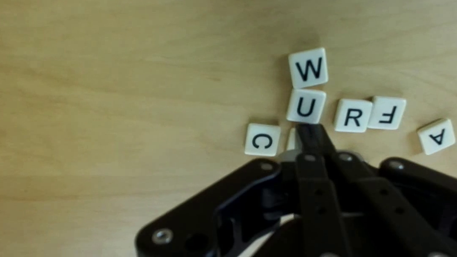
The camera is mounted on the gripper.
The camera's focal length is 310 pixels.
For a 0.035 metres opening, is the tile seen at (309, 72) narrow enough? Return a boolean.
true
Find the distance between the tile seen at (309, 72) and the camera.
16.0 centimetres
